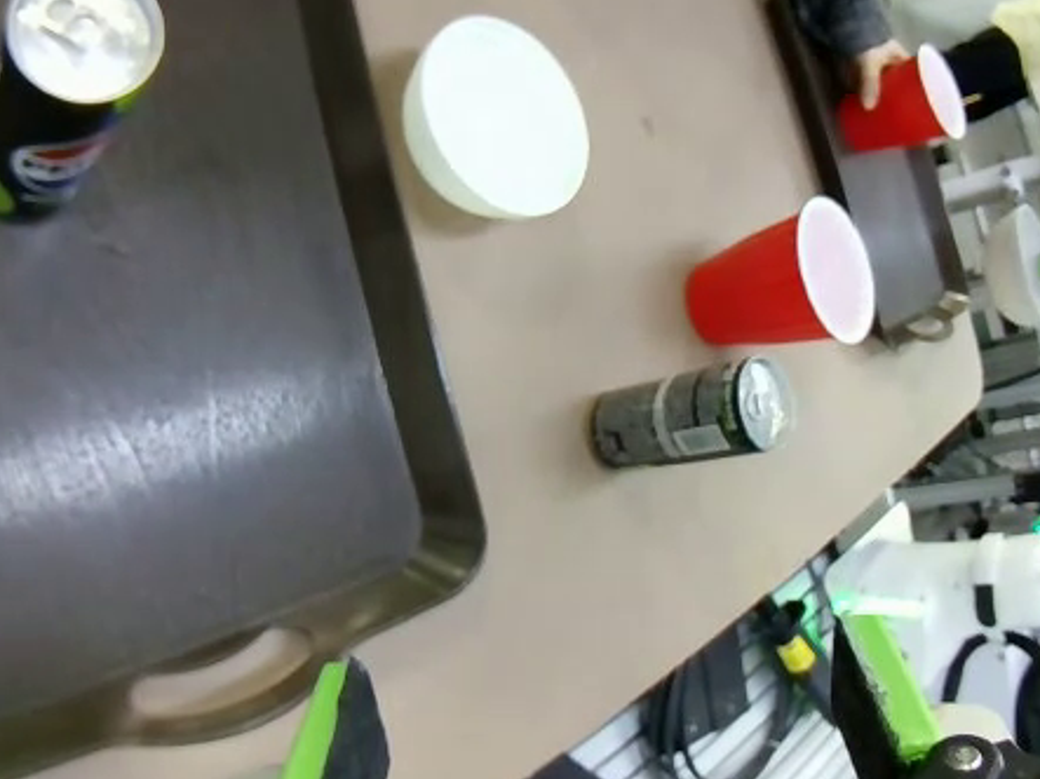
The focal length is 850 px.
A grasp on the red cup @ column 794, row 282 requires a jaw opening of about 7.8 cm.
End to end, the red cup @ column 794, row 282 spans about 12.5 cm.
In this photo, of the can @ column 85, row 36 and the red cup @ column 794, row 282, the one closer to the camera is the can.
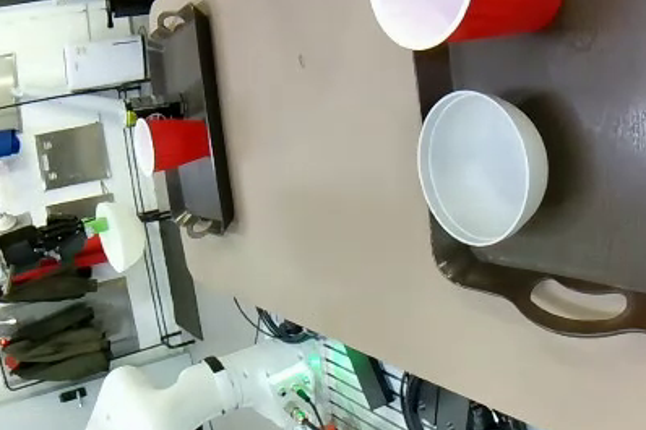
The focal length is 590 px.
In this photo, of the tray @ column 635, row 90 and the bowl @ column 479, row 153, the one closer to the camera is the tray.
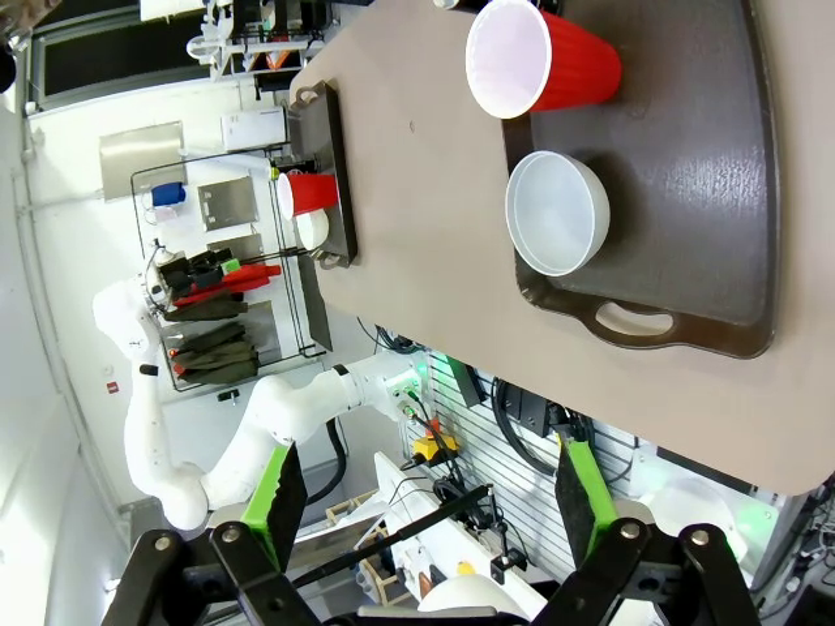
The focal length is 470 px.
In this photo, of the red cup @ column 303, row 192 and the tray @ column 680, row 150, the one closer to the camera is the tray.
